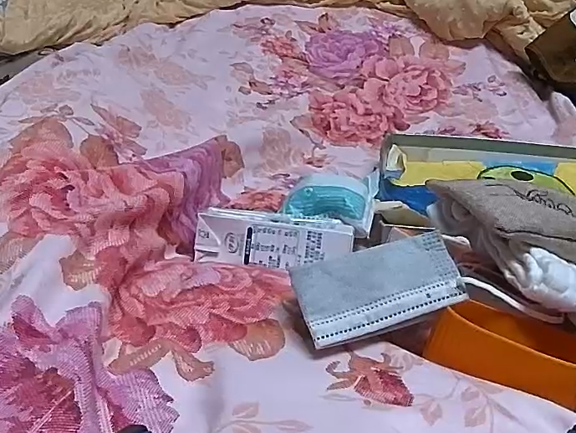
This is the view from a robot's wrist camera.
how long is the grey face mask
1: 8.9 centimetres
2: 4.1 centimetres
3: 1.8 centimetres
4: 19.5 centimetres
1
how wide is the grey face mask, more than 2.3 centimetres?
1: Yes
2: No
1
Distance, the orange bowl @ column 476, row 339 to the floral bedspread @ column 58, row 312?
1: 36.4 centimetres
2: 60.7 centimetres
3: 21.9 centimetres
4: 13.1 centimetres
3
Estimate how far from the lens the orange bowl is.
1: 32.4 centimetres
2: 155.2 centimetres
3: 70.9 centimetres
1
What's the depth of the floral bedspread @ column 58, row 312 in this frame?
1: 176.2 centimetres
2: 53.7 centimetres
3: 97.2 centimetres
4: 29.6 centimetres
4
